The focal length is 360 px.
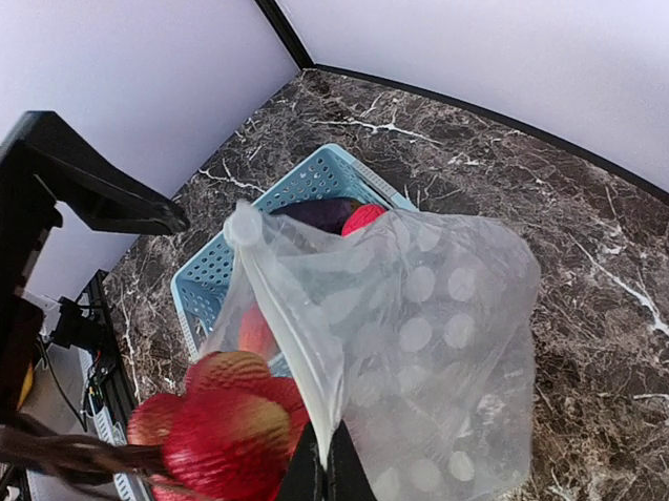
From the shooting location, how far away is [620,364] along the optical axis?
26.5 centimetres

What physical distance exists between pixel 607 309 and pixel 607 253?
65 mm

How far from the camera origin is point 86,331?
1.861 ft

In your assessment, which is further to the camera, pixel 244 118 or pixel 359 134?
pixel 244 118

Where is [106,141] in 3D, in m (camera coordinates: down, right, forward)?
(-0.230, -0.475, 0.625)

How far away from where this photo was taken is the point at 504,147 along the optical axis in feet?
1.456

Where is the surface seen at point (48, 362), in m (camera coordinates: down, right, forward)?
(0.282, -0.714, 0.673)

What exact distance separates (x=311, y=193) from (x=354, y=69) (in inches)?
14.97

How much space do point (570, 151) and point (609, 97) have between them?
9.9 centimetres

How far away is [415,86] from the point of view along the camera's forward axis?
593 millimetres

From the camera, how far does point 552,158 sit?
0.404 m

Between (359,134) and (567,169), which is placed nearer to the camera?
(567,169)

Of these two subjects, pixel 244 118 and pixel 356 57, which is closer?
pixel 356 57

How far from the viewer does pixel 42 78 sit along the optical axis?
0.473m

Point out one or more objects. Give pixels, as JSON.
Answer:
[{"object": "zip-top bag", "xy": [439, 314]}]

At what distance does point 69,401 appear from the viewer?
1.876 feet

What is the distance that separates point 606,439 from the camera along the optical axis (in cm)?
23.9

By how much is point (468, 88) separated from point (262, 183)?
38.5 cm
